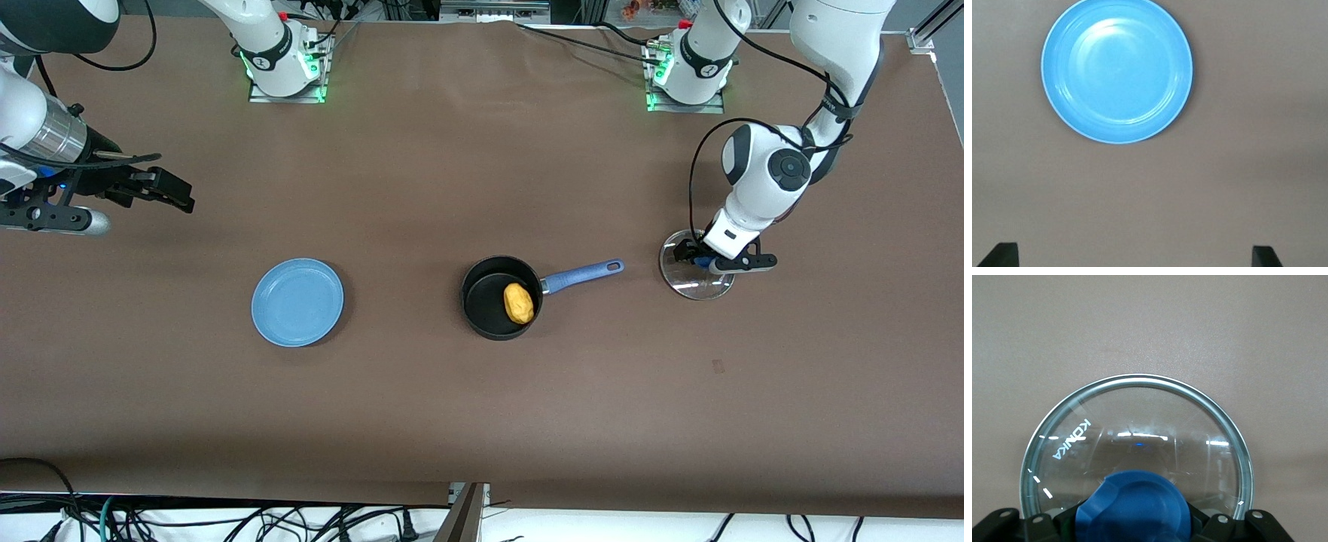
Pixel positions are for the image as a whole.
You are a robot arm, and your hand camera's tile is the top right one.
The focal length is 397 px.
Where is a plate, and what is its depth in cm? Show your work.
Position in the image: (1118, 69)
Edge pixels: (1041, 68), (1193, 68)
Span in pixels = 1193 - 1041 = 152 px
Physical span ≈ 20.2 cm
Depth = focal length * physical span / span in pixels = 397 * 20.2 / 152 = 52.8 cm
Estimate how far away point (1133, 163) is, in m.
0.570
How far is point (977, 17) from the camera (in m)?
0.537
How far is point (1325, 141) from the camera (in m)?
0.557
